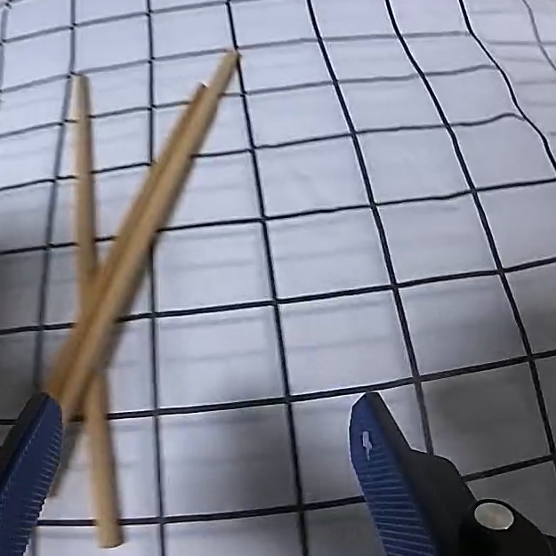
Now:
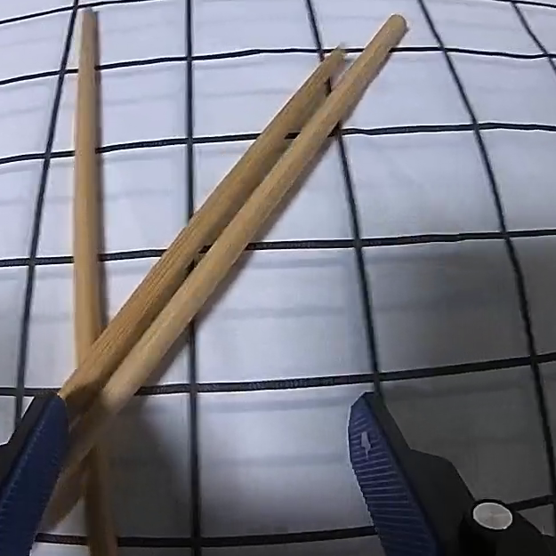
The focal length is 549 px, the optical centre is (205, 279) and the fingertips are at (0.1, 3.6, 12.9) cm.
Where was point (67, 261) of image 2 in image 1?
[72, 245]
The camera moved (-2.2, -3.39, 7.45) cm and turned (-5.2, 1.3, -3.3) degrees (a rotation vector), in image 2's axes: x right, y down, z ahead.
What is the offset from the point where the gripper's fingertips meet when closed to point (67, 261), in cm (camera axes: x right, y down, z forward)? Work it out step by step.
In image 1: (72, 245)
Lens distortion: small
Corrected for the turn = (72, 245) rotated by (5.2, -1.3, 3.3) degrees = (61, 186)
Parallax in y = 186 − 261 = -75 px
Pixels from centre = 186 − 279 = -93 px
Depth = (focal length × move down − pixels from centre × move ahead) / parallax = (549 × (-3.39) − (-93) × 7.45) / (-75) = (-1861.11 − (-692.85)) / (-75) = -1168.26 / (-75) = 15.6 cm
Right of the camera = (x − centre x) × depth / focal length = (67 − 205) × 15.6 / 549 = -3.9 cm
Down from the camera = (y − centre y) × depth / focal length = (261 − 279) × 15.6 / 549 = -0.5 cm
Offset = (right, down, depth) − fingertips = (-3.9, -0.5, 15.6) − (0.1, 3.6, 12.9) = (-4.0, -4.1, 2.7) cm
Between the fingers? no
